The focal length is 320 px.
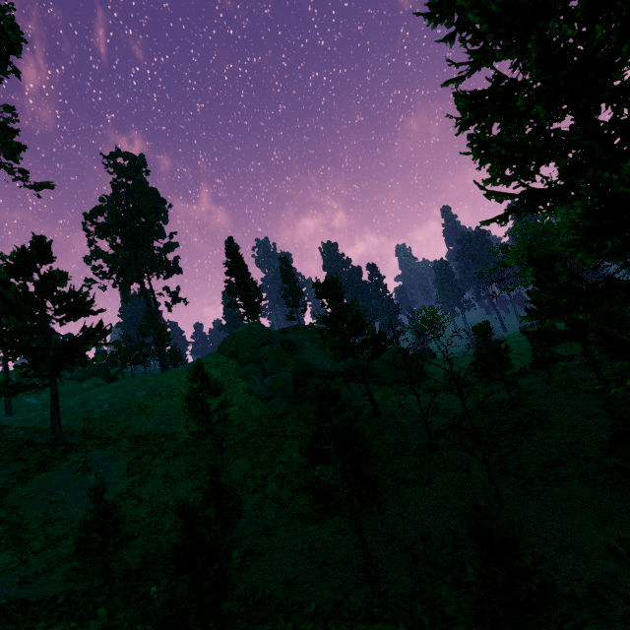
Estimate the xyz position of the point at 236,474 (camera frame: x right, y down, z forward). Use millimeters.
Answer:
(-4476, 9149, 18016)

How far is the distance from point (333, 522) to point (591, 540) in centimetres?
880

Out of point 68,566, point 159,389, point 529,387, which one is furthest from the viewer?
point 159,389

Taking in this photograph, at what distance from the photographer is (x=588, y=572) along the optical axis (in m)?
8.45

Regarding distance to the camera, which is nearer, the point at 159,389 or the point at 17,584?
the point at 17,584

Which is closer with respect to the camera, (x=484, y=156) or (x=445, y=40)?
(x=484, y=156)

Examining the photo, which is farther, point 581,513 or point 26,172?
point 26,172

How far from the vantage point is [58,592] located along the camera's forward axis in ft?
36.3

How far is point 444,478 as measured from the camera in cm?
1514

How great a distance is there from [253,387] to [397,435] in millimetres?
17719

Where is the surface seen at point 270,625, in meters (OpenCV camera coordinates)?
(-1.18, 8.18, 8.30)

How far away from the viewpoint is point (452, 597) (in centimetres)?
852

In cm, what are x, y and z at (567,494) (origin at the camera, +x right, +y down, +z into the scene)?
(951, 676, 1186)

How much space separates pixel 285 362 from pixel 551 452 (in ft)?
87.3

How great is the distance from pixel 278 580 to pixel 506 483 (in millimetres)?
10100

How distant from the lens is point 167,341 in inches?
1598

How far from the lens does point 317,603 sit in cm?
885

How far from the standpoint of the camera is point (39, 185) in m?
26.2

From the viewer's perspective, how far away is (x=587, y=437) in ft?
46.6

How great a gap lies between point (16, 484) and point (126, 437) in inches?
316

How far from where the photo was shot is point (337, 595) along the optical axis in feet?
30.5

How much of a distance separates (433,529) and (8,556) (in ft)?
56.1

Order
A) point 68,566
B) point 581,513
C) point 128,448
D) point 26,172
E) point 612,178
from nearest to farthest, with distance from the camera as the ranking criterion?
1. point 612,178
2. point 581,513
3. point 68,566
4. point 128,448
5. point 26,172
